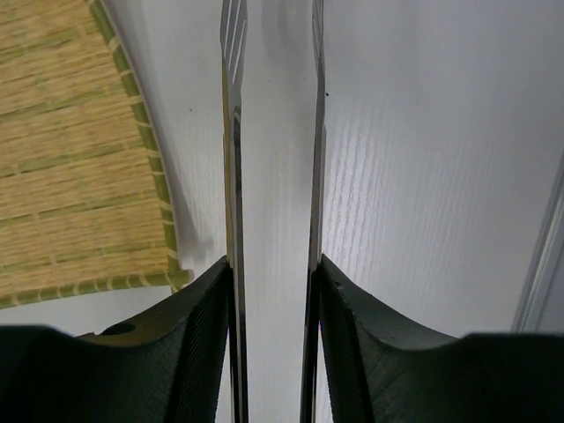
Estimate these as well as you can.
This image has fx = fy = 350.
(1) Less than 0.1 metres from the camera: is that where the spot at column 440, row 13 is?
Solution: no
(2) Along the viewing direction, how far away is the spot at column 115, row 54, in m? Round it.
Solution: 0.20 metres
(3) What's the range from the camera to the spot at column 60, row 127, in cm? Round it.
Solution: 22 centimetres
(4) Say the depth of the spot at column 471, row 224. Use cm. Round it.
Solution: 23 centimetres
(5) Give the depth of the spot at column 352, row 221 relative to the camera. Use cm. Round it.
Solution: 24 centimetres
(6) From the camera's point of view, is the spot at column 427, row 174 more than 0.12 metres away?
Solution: yes
